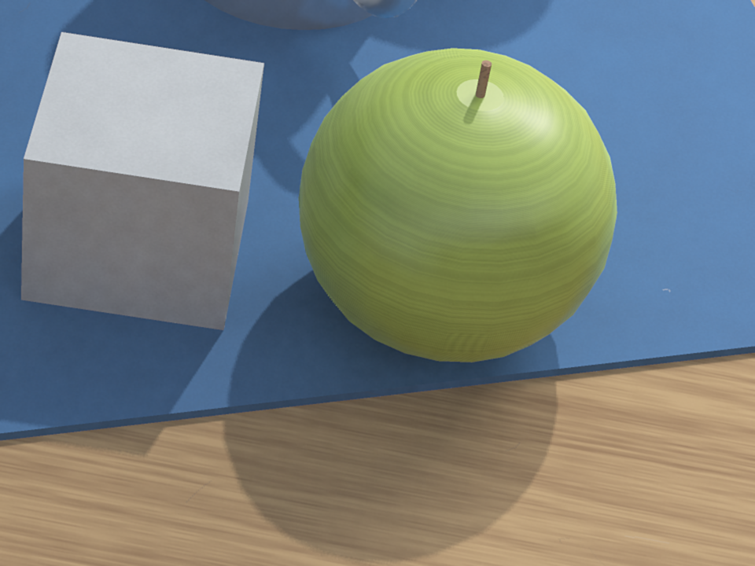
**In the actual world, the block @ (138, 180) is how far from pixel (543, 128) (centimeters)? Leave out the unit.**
10.1

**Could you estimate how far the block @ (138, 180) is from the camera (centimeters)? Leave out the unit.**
55.6

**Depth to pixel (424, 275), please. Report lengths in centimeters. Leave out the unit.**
54.6

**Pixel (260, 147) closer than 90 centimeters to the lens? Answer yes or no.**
yes

